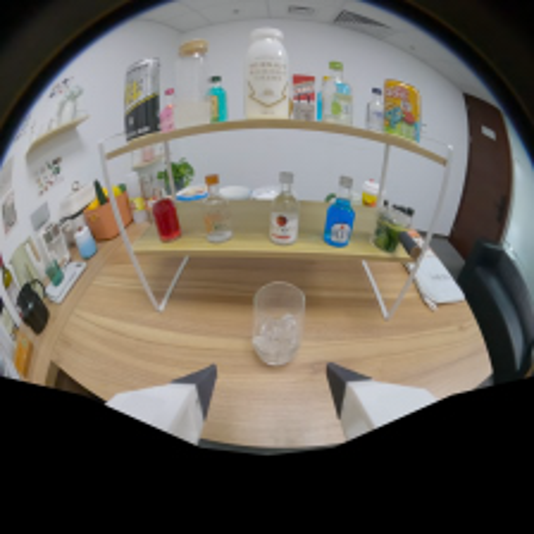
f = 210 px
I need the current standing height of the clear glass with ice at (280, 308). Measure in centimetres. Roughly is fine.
13 centimeters

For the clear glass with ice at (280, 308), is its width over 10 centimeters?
No

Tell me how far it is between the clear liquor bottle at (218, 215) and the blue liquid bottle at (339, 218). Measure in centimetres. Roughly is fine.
16 centimeters

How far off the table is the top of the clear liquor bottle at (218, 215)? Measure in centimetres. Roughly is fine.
25 centimeters

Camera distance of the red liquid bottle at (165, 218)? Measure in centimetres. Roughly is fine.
28 centimeters

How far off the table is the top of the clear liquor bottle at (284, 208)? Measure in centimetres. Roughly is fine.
23 centimeters

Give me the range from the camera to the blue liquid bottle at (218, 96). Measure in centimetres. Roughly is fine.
24 centimeters

